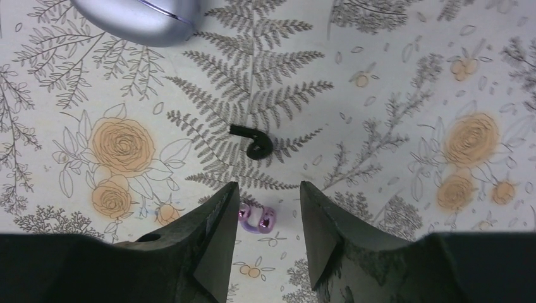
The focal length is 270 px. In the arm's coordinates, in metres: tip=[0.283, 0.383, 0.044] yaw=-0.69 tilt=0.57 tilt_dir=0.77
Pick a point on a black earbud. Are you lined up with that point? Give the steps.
Black earbud: pixel (259, 151)
Spot straight below the gripper: (265, 163)
Error right in the picture: about -0.004 m
Error up in the picture: about 0.011 m
Picture right, in the arm's axes = (cos(yaw), sin(yaw)) = (cos(-0.69), sin(-0.69)) = (0.771, -0.637)
Picture up, in the arm's axes = (-sin(yaw), cos(yaw)) = (0.637, 0.771)
Move = error right * picture right + error up * picture up = -0.004 * (0.771, -0.637) + 0.011 * (0.637, 0.771) = (0.004, 0.011) m
Goal = tip + move = (0.283, 0.383) + (0.004, 0.011) = (0.287, 0.394) m
Length of the move = sqrt(0.004^2 + 0.011^2) = 0.012 m
Lined up (within 0.02 m)? 0.012 < 0.02, so yes
